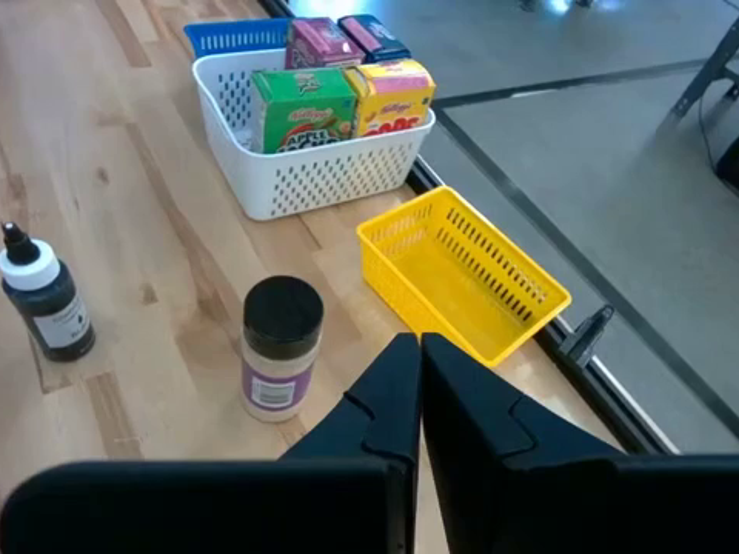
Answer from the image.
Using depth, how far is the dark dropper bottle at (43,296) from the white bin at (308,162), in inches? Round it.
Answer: 8 in
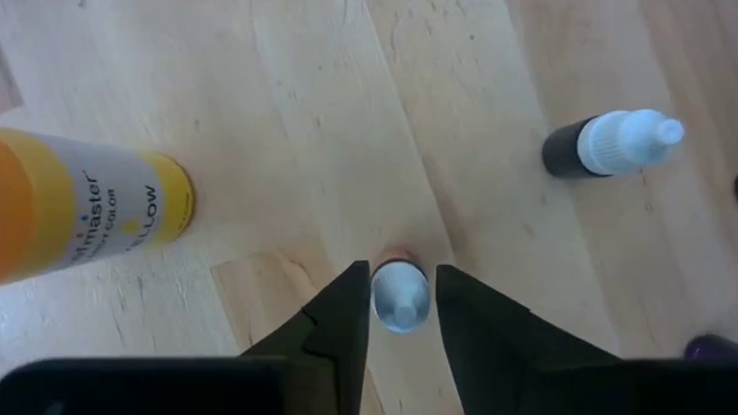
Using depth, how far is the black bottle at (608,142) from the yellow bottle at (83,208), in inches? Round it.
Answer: 5 in
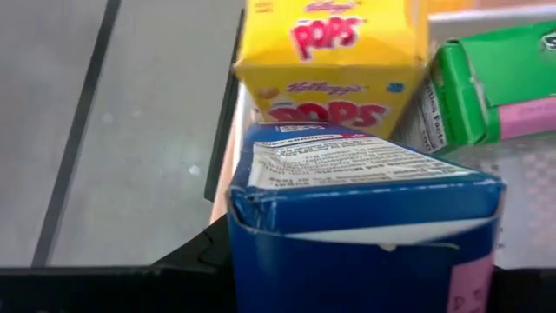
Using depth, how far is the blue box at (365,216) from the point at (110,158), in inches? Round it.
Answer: 54 in
